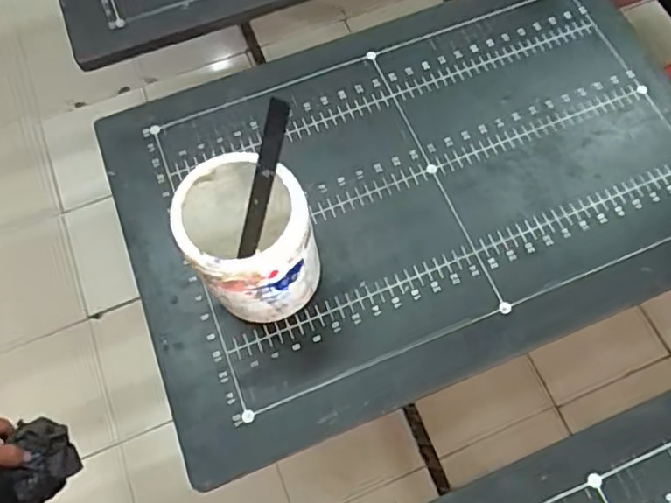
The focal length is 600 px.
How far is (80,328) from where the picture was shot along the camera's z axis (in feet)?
5.134

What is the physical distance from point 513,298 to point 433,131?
0.647 feet

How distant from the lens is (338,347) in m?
0.550

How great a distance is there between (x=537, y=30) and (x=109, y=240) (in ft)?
4.618

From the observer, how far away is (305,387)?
538 millimetres

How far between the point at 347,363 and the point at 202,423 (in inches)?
5.36

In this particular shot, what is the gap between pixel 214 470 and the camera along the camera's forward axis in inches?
20.68

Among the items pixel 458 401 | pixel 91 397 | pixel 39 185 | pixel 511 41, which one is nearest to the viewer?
pixel 511 41

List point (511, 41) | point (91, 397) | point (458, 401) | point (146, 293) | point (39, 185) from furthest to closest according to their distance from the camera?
point (39, 185)
point (91, 397)
point (458, 401)
point (511, 41)
point (146, 293)

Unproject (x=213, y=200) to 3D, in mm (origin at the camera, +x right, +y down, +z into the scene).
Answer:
(-103, -43, 517)

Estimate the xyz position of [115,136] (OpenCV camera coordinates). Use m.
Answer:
(-0.239, -0.126, 0.663)

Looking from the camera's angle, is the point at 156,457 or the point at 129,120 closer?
the point at 129,120

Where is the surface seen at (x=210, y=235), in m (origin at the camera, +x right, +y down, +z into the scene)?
(-0.114, -0.015, 0.555)

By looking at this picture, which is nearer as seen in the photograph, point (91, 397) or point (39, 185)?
point (91, 397)

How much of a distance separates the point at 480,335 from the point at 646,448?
0.165 m

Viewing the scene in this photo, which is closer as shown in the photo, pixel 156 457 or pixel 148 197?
pixel 148 197

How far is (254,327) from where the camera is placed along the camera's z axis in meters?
0.561

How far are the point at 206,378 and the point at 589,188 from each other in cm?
41.2

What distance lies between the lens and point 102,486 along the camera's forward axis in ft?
4.544

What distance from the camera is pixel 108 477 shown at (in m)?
1.393

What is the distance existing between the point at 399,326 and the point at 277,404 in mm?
129

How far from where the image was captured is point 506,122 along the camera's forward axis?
0.629 m

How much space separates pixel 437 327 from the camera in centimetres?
55.2
